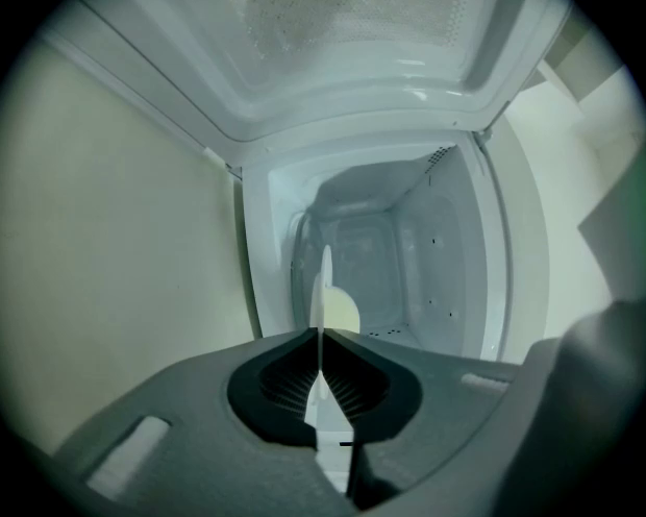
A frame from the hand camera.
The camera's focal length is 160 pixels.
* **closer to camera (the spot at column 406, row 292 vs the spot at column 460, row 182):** spot at column 460, row 182
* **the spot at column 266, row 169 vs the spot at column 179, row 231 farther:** spot at column 266, row 169
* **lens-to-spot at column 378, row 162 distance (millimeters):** 135
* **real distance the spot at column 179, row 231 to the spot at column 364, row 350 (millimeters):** 132
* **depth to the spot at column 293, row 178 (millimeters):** 143
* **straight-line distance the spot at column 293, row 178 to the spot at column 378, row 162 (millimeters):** 87
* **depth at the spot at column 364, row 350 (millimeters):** 75
